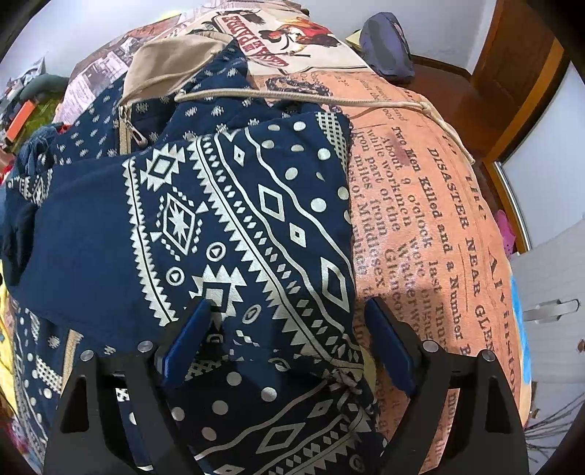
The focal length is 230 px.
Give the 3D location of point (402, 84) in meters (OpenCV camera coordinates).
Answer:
(0.672, -0.906, 0.942)

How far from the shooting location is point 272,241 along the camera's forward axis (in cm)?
12.0

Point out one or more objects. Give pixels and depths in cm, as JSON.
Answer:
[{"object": "tan hood", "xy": [175, 62], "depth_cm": 17.5}]

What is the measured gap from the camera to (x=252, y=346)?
105 millimetres

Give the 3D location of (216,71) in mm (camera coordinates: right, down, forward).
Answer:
(-79, -192, 193)

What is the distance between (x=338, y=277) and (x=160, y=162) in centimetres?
14.3

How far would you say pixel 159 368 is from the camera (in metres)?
0.061

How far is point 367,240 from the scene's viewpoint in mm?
125

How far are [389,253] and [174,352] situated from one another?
0.116 meters

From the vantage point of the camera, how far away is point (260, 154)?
0.443ft

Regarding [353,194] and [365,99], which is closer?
[353,194]

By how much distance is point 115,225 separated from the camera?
136mm

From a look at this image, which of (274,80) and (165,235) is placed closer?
(165,235)

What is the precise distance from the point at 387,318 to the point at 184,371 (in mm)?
88

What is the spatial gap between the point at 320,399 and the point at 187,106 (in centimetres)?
22.9

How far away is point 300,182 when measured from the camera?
0.129m

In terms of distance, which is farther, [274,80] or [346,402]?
[274,80]

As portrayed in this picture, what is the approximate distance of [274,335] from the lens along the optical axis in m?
0.105
